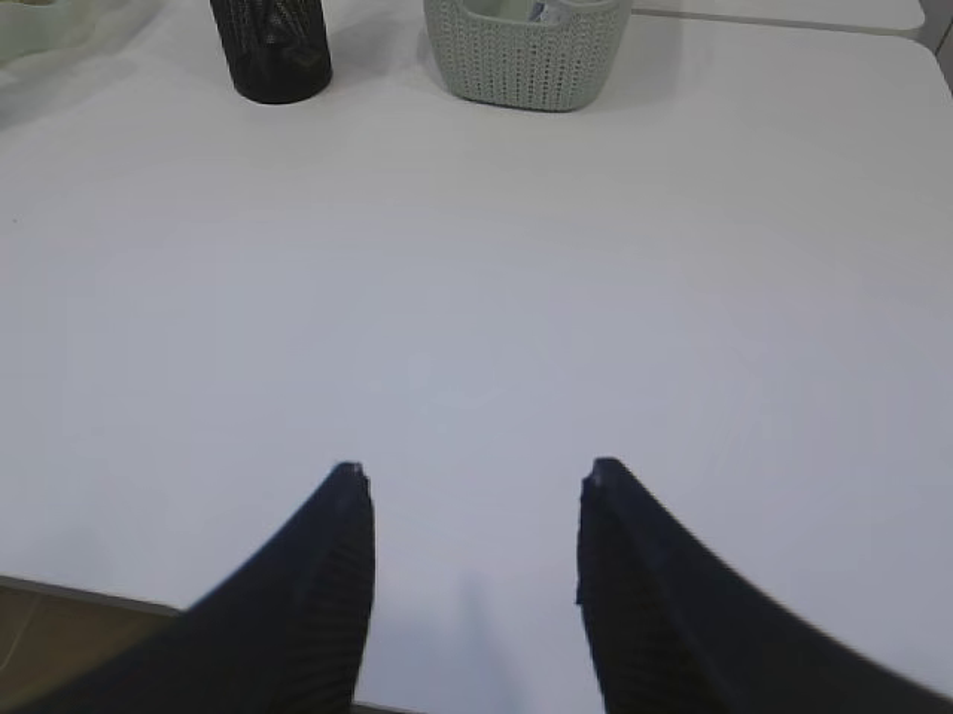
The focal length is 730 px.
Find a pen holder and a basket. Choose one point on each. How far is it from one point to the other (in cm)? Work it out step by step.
Pen holder: pixel (273, 37), depth ≈ 54.6 cm
Basket: pixel (504, 52), depth ≈ 53.4 cm
Offset in the image plane ≈ 17.2 cm
Depth offset = 54.6 - 53.4 = 1.2 cm
Distance = sqrt(offset in the image plane^2 + depth offset^2) = sqrt(17.2^2 + 1.2^2) = 17.2 cm
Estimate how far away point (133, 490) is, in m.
0.364
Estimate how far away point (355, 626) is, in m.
0.103
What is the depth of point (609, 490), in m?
0.103
